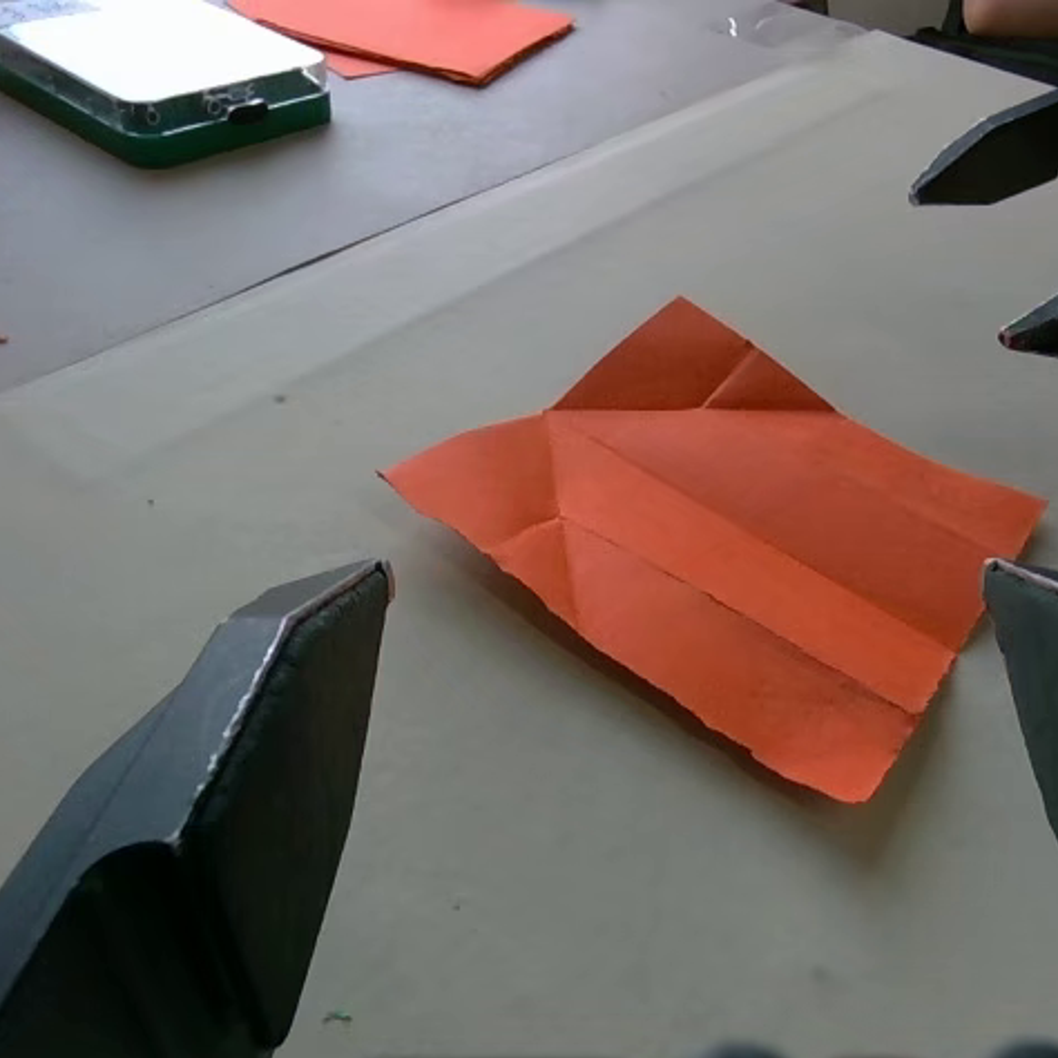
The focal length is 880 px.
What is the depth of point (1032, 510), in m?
0.267
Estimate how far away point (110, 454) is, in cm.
24.4
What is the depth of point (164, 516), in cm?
22.9
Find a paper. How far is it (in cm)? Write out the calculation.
Pixel: (751, 547)
Opposite edges: (540, 415), (952, 662)
Apparent size = √((952 − 540)² + (662 − 415)²) = 480 px
Actual size ≈ 13.8 cm
Depth = focal length × actual size ÷ apparent size = 880 × 13.8 ÷ 480 = 25.3 cm
